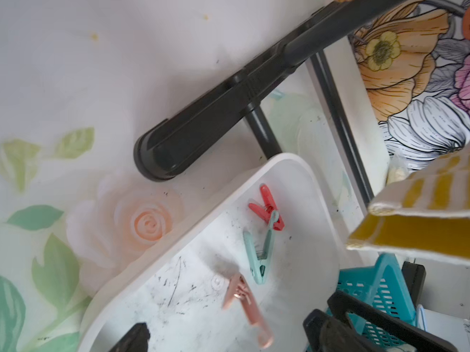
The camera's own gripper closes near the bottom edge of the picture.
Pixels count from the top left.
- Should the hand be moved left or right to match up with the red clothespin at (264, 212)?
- My answer: right.
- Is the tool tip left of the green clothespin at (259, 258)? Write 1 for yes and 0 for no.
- 1
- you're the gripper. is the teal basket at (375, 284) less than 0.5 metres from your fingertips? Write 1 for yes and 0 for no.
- 1
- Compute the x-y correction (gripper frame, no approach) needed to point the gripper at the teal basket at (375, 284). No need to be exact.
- Aligning the claw with the teal basket at (375, 284) in the gripper frame takes 14 centimetres right and 9 centimetres down.
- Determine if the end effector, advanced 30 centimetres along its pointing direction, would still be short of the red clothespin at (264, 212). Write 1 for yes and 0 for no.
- 0
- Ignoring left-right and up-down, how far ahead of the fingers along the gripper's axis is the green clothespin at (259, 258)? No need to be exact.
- Approx. 15 centimetres.
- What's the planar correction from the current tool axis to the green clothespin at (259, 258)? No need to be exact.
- Move 2 centimetres right and 9 centimetres down.
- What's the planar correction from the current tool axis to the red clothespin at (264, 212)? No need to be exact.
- It's 3 centimetres right and 5 centimetres down in the gripper's frame.
